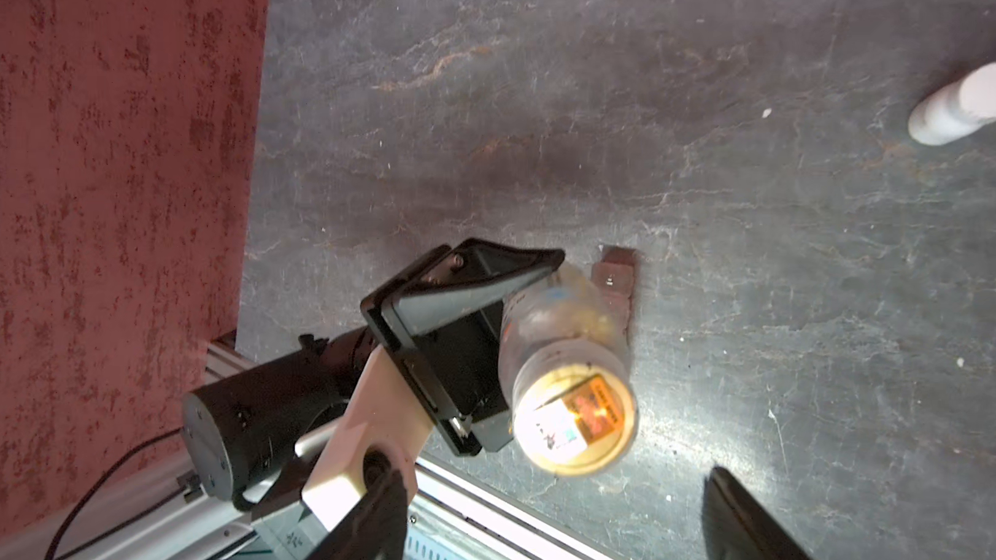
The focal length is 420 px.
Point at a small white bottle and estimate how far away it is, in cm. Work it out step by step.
Location: (992, 91)
Opposite edges: (957, 81), (979, 127)
Apparent span = sqrt((979 - 957)^2 + (127 - 81)^2) = 51 px
Real span ≈ 3.2 cm
Distance from the camera = focal length * real span / apparent span = 420 * 3.2 / 51 = 26.4 cm
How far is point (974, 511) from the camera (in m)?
0.319
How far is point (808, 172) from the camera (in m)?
0.347
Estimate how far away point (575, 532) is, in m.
0.446
